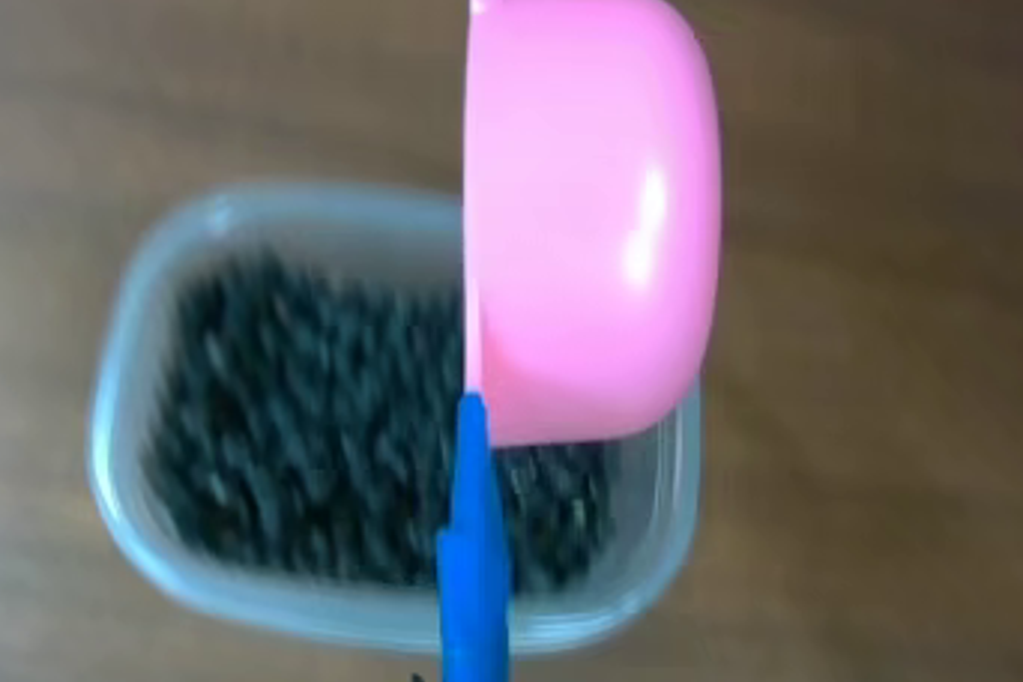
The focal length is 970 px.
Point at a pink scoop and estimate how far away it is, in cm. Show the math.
Location: (593, 157)
Opposite edges: (465, 209), (719, 209)
Span in pixels = 719 - 465 = 254 px
True span ≈ 3.4 cm
Distance from the camera = focal length · true span / span in pixels = 970 · 3.4 / 254 = 13.0 cm
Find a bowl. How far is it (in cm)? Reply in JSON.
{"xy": [372, 234], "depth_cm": 28.1}
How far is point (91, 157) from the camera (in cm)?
34.1
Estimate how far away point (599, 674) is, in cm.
31.9
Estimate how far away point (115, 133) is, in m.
0.344
